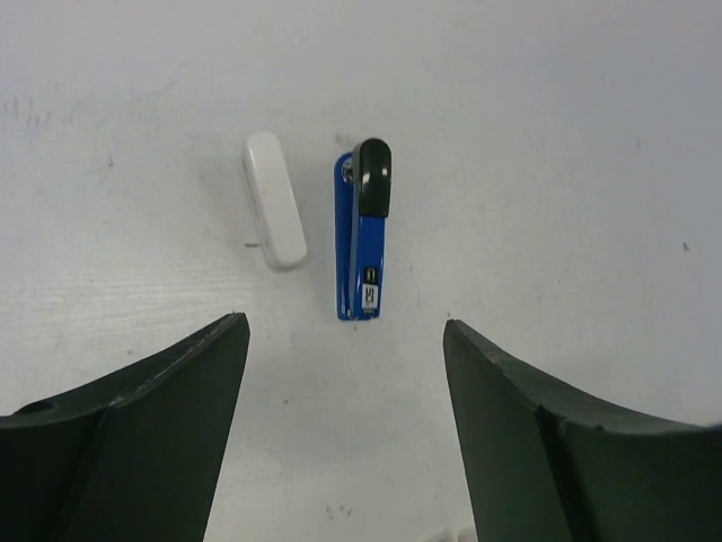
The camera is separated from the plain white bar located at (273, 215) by 33.4 cm.
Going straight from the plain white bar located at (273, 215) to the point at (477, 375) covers 25.6 cm.
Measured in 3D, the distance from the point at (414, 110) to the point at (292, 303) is 22.5 cm.
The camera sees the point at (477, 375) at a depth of 10.5 cm.
